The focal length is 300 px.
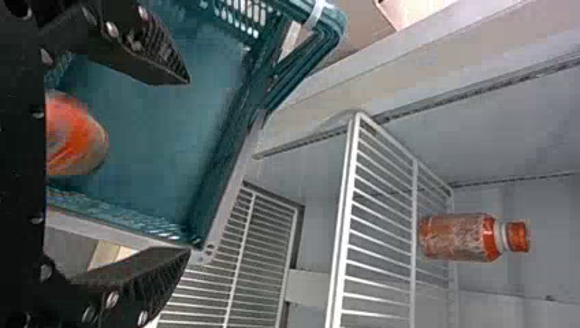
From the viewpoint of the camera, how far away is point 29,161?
7.6cm

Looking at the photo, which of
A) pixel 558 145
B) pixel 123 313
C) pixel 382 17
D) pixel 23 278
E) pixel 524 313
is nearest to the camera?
pixel 23 278

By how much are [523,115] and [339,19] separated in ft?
1.02

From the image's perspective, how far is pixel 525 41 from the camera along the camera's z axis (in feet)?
0.85

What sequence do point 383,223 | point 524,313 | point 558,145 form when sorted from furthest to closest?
point 383,223, point 524,313, point 558,145

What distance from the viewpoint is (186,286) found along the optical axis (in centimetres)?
73.2

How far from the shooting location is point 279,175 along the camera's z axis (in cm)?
72.1

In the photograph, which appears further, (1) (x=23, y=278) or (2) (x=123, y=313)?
(2) (x=123, y=313)

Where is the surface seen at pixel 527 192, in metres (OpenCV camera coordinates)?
(0.409, 0.052, 0.517)

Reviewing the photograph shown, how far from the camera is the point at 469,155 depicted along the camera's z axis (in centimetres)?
46.3

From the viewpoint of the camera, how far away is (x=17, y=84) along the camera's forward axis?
73 mm

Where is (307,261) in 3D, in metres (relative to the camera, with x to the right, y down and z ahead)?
(0.036, 0.286, 0.853)

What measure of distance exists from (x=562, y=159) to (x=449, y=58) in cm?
28.7

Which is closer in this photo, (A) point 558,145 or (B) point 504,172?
(A) point 558,145

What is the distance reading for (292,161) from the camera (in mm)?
625

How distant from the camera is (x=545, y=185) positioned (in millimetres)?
501

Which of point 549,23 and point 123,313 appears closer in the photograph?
point 123,313

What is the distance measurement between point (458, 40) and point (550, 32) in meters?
0.07

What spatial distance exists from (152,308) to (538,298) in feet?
1.84

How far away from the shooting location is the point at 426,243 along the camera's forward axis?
1.412 feet

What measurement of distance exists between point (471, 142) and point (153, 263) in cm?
44.2

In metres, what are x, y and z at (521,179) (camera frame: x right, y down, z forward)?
(0.390, 0.029, 0.506)

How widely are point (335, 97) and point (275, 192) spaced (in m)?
0.51
